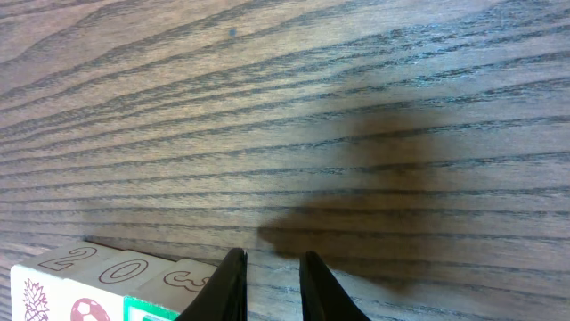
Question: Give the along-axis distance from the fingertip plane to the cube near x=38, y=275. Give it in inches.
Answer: 0.4 inches.

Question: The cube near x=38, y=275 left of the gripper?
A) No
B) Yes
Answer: B

